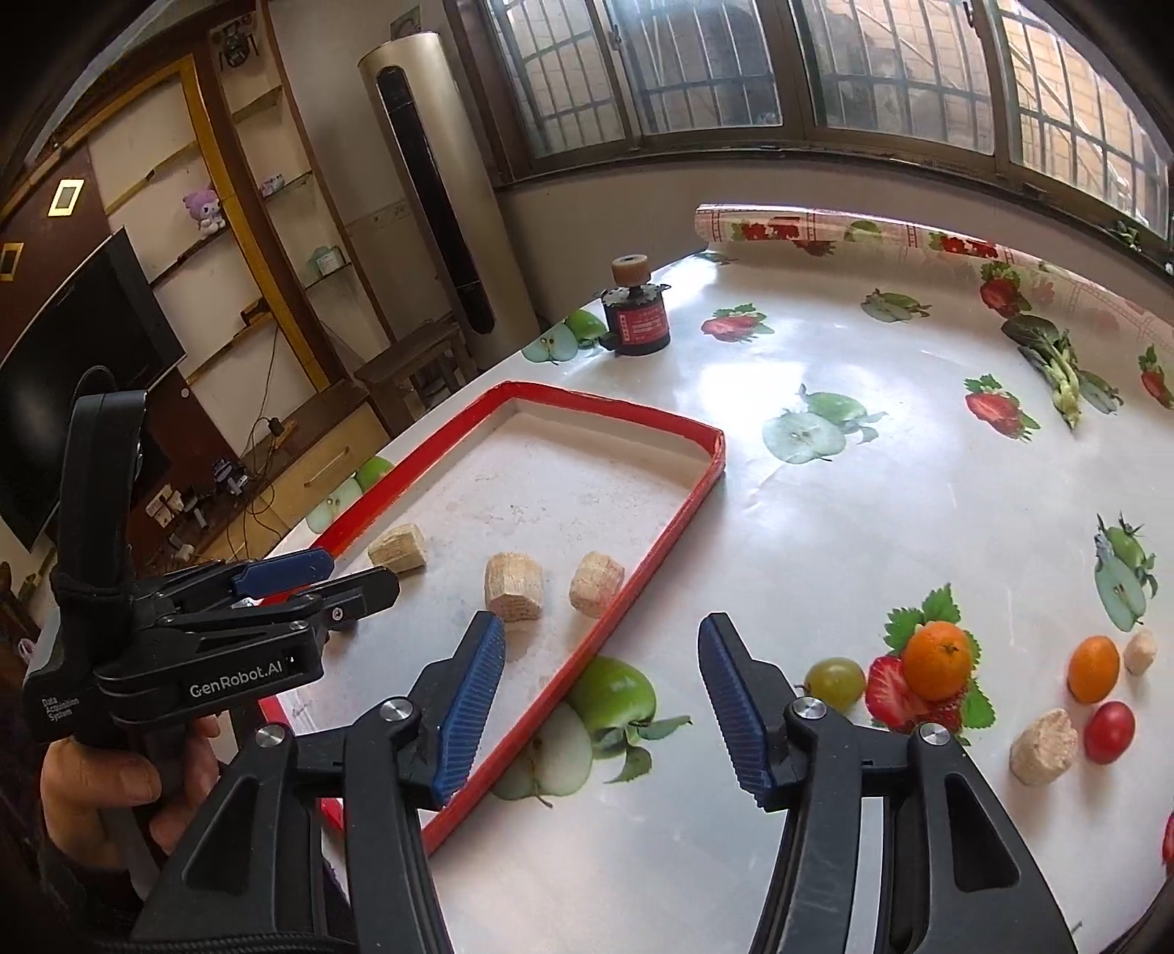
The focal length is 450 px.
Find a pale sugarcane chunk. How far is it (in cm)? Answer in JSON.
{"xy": [511, 574], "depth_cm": 22.9}
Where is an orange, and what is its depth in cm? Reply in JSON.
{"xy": [935, 657], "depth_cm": 14.5}
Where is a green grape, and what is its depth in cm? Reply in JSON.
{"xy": [833, 680], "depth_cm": 15.9}
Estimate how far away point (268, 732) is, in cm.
6.1
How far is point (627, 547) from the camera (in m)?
0.258
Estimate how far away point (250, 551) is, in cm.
137.7
